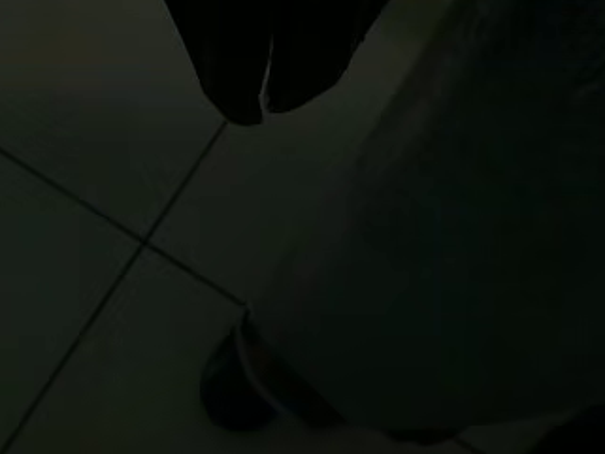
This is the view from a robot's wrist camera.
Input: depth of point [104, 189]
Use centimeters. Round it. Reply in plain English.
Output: The distance from the camera to point [104, 189] is 59 centimeters.
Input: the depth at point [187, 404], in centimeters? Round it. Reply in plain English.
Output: From the lens, point [187, 404] is about 56 centimeters away.
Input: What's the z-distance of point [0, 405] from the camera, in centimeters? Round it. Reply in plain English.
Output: Seen from the camera, point [0, 405] lies at a depth of 54 centimeters.
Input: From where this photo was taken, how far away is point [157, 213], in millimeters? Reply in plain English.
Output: Relative to the camera, point [157, 213] sits at a depth of 589 millimeters.
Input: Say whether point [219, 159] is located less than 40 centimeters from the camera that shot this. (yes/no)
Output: no
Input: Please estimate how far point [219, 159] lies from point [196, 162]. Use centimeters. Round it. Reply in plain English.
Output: distance from point [219, 159] to point [196, 162] is roughly 2 centimeters
